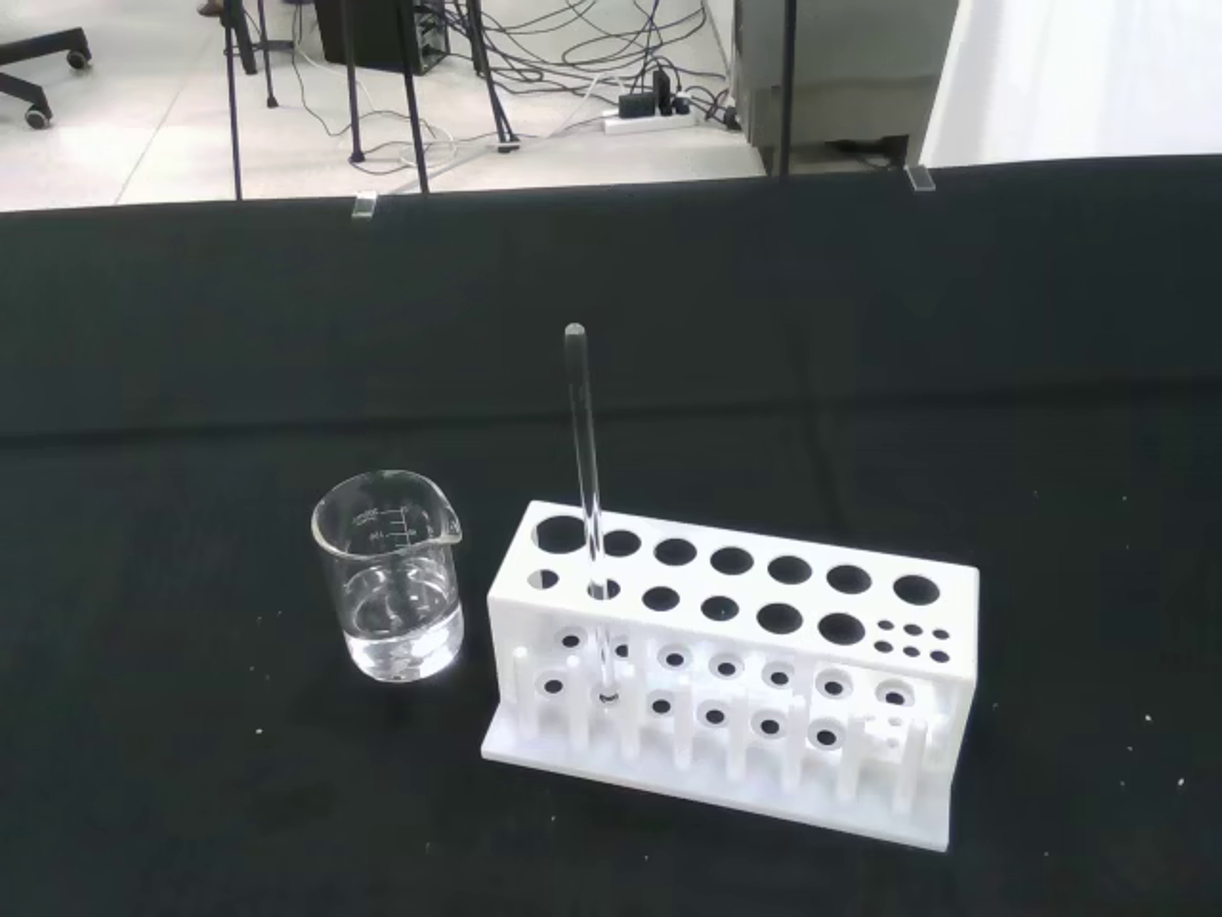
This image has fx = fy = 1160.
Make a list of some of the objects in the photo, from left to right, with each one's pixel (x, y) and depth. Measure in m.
office chair: [73, 41], 3.126 m
glass beaker: [386, 539], 0.642 m
glass stirring rod: [575, 335], 0.443 m
white power strip: [613, 125], 2.815 m
black power adapter: [642, 104], 2.816 m
black power adapter: [661, 83], 2.790 m
white test tube rack: [795, 681], 0.542 m
grey metal cabinet: [865, 69], 2.285 m

